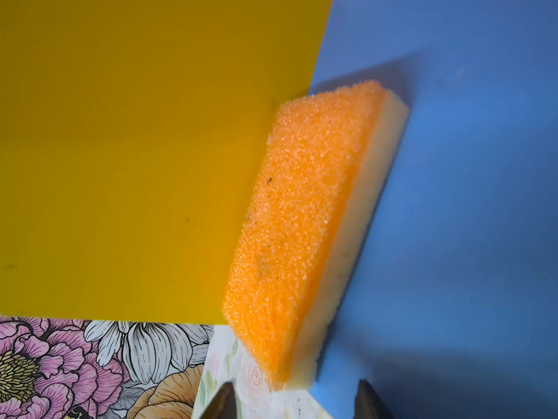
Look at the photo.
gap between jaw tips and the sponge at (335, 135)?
My estimate: 0.093 meters.
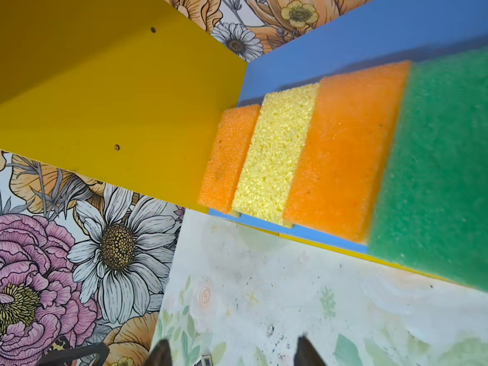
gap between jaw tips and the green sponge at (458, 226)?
My estimate: 0.129 meters.
